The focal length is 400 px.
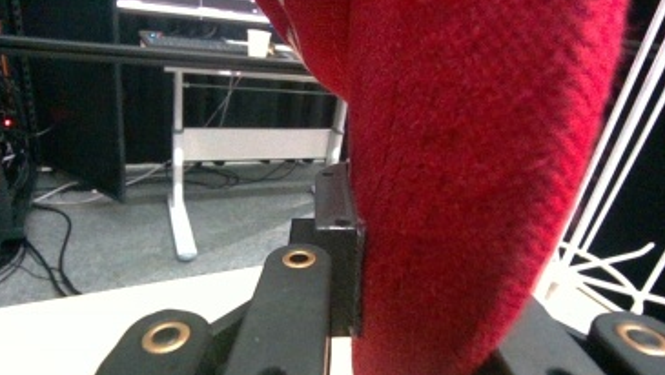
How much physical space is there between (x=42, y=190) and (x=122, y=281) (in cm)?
75.5

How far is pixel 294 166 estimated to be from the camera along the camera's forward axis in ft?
7.878

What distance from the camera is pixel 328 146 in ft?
6.187

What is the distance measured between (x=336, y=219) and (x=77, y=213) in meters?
1.840

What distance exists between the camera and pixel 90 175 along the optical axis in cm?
155.1

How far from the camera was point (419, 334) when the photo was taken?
0.072 meters

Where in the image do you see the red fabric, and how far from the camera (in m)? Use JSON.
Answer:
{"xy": [474, 164], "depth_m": 0.055}

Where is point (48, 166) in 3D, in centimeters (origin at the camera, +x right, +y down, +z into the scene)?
(-134.2, -9.9, 182.6)

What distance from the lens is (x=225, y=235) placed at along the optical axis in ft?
5.365

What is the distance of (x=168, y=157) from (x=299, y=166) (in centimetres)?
76.1

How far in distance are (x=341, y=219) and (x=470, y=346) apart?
3.5 centimetres

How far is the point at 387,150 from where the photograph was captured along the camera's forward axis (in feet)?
0.229

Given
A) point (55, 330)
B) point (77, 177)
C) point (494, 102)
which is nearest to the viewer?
point (494, 102)

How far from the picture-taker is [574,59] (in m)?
0.046

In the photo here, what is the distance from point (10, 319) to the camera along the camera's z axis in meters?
0.410

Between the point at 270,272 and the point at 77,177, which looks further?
the point at 77,177

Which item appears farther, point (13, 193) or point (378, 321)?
point (13, 193)

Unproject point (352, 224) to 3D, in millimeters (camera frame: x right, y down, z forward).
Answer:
(4, 8, 82)
